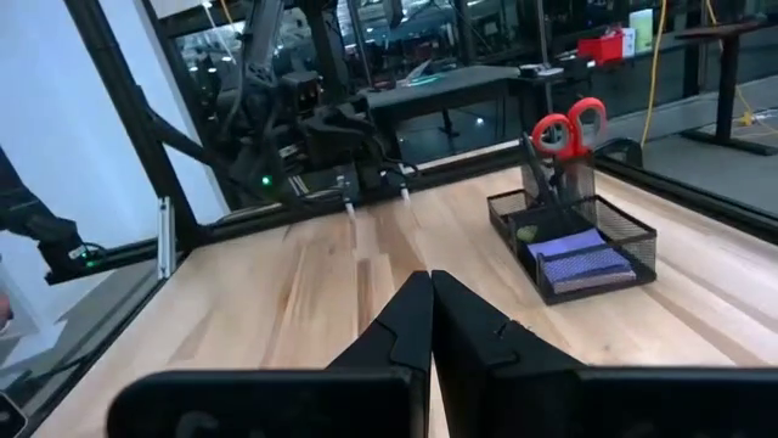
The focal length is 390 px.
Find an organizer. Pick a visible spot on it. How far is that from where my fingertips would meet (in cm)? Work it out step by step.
Where the fingertips would meet: at (432, 286), depth ≈ 10.9 cm
Organizer: at (609, 260), depth ≈ 35.7 cm
Forward = object depth − fingertip depth = 35.7 − 10.9 = 24.8 cm
Right of the fingertips ≈ 18.6 cm
Down from the fingertips ≈ 2.0 cm
Distance = √(forward² + right² + down²) = √(24.8² + 18.6² + 2.0²) = 31.1 cm
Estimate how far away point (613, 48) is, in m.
2.31
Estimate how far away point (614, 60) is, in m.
2.31
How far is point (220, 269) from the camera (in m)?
0.60
